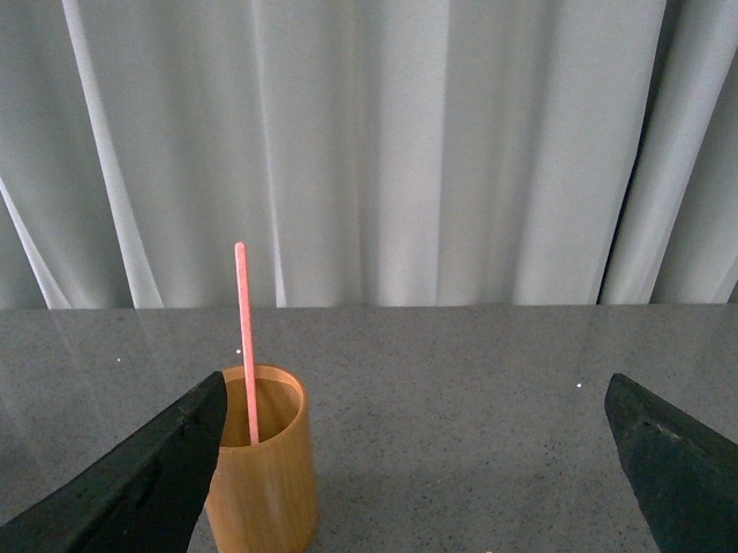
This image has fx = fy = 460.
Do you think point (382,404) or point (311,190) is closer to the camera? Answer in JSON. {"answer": "point (382,404)"}
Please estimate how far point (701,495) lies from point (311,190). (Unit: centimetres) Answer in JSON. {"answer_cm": 51.6}
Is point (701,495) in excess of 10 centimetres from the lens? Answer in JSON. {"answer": false}
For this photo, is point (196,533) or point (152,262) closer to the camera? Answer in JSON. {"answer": "point (196,533)"}
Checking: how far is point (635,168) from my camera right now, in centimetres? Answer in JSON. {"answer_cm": 57.4}
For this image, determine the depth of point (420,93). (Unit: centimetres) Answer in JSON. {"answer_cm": 49.7}
